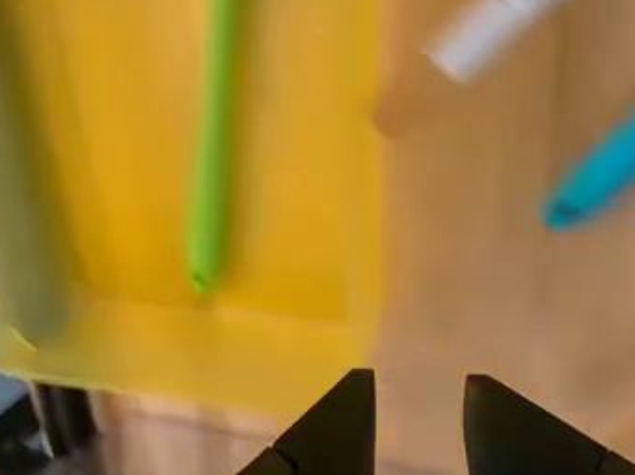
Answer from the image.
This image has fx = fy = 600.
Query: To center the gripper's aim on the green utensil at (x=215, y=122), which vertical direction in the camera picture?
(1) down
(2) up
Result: 2
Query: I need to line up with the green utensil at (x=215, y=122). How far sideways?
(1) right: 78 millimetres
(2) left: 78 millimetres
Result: 2
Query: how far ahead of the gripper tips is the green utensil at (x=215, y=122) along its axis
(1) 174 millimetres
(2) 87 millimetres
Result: 1
